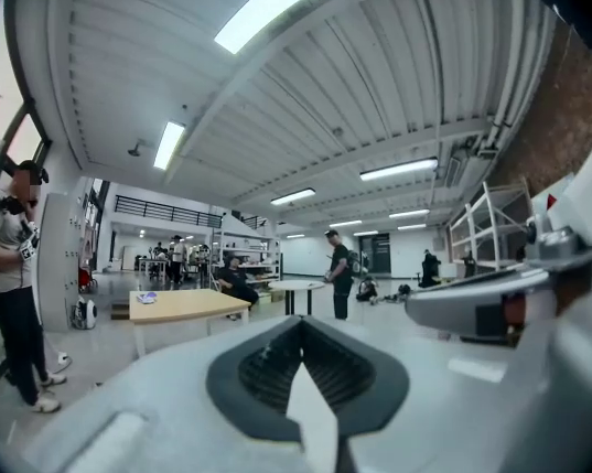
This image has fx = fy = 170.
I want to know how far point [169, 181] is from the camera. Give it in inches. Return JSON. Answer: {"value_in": 102.6}
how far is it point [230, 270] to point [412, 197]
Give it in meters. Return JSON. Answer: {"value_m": 4.701}
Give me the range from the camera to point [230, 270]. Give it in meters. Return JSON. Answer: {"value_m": 3.062}
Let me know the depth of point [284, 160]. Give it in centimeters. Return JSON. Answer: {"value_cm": 253.2}
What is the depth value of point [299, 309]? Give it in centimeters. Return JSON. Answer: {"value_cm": 328.1}
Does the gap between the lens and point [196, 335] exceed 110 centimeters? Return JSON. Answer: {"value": true}
